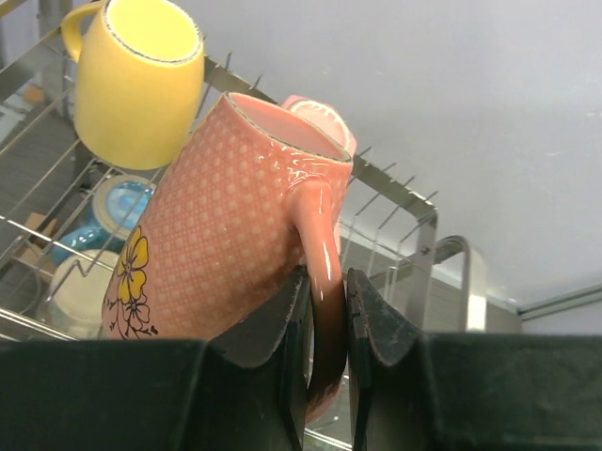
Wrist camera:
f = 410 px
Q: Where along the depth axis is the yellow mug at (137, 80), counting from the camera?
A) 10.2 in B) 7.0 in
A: A
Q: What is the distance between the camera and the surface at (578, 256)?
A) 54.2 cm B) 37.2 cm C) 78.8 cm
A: C
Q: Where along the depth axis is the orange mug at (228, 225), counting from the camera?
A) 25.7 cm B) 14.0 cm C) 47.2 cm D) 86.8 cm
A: B
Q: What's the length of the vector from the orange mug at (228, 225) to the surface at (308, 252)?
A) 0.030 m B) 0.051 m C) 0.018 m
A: A
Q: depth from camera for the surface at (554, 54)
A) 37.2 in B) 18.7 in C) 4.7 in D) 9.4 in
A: B
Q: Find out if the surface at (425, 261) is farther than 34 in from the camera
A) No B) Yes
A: A
